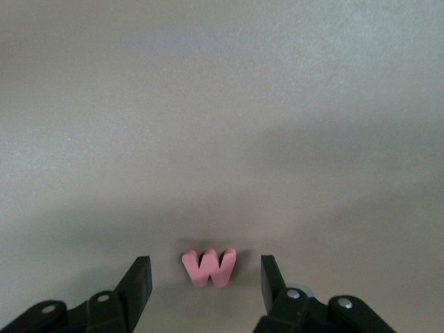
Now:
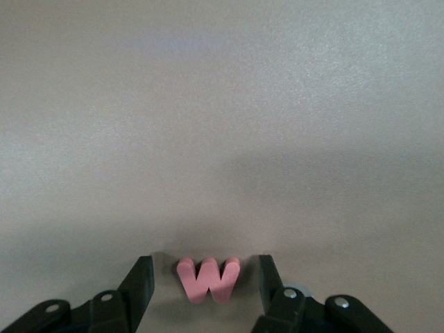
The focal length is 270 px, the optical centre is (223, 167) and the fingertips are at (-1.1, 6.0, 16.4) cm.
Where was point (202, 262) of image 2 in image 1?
[204, 253]
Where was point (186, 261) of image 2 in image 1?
[189, 251]
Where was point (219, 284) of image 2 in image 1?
[218, 271]
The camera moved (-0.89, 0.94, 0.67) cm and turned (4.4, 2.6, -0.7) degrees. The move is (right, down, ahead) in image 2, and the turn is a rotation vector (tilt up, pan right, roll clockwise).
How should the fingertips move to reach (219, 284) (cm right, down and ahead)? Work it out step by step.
Same point in image 1: (218, 271)
Lens distortion: small
Corrected for the turn = (218, 271) rotated by (-4.4, -2.6, 0.7) degrees = (204, 296)
Shift in x = 204 - 219 = -15 px
Pixels from centre = 204 - 223 = -19 px
Depth = (focal length * move right - pixels from centre * move ahead) / shift = (270 * (-0.89) - (-19) * 0.67) / (-15) = (-240.3 - (-12.73)) / (-15) = -227.57 / (-15) = 15.2 cm
Right of the camera = (x - centre x) * depth / focal length = (219 - 223) * 15.2 / 270 = -0.2 cm
Down from the camera = (y - centre y) * depth / focal length = (284 - 167) * 15.2 / 270 = 6.6 cm
From the fingertips = (right, down, depth) - fingertips = (-0.2, 6.6, 15.2) - (-1.1, 6.0, 16.4) = (0.9, 0.6, -1.2) cm
If I closed now, would that point be between the fingertips? yes
